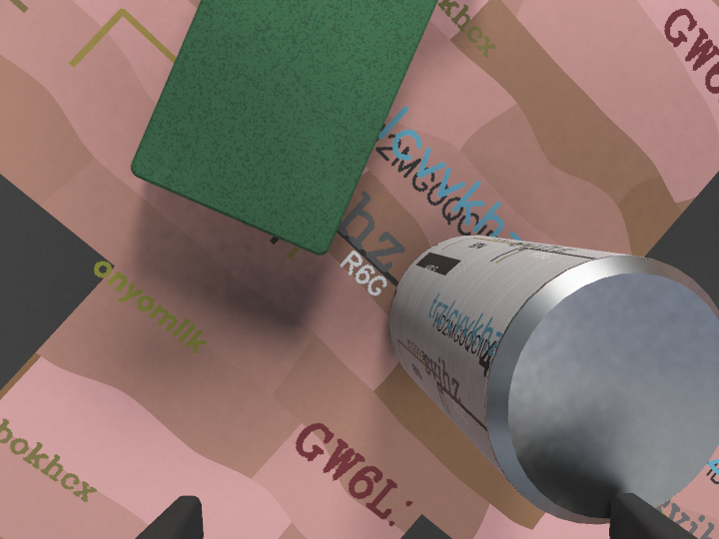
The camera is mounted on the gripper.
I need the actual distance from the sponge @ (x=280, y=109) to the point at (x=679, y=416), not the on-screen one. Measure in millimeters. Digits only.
156
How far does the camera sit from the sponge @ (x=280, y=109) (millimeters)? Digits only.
197
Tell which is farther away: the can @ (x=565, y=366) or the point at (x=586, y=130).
point at (x=586, y=130)
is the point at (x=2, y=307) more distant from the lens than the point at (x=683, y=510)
no
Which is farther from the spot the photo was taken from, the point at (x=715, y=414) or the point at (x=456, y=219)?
point at (x=456, y=219)
